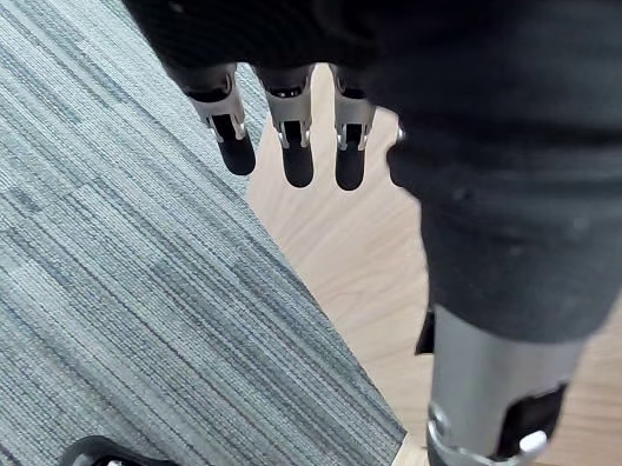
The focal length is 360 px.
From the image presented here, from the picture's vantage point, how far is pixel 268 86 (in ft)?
0.45

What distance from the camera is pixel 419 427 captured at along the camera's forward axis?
0.45m

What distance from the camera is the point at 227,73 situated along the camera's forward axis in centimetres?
11.3

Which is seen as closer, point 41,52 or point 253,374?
point 253,374

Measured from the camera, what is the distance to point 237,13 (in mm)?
64

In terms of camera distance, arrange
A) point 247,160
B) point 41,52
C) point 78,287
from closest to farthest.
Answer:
point 247,160 → point 78,287 → point 41,52

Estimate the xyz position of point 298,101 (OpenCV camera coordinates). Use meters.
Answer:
(-0.004, -0.052, 0.145)

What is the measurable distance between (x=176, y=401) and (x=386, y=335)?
28.5 centimetres

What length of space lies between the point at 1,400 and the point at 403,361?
0.46 meters

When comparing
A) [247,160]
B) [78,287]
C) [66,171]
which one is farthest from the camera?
[66,171]

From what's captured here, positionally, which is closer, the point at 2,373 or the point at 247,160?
the point at 247,160

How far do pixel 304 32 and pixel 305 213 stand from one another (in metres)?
0.36

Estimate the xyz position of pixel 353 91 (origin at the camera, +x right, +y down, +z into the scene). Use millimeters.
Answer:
(15, -49, 124)

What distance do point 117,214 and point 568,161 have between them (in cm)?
59.6

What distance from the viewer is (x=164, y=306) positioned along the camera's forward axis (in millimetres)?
512

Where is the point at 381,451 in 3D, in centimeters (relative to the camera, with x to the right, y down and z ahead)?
(10.4, 32.2, 50.9)

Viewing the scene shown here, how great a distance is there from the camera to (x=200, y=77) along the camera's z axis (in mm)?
102

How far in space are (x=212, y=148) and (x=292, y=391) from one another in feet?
1.39

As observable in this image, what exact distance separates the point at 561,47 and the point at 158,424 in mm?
532

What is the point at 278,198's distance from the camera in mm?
460

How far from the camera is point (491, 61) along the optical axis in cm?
4.1

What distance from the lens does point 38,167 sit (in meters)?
0.55

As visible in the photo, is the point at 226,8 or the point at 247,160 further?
the point at 247,160
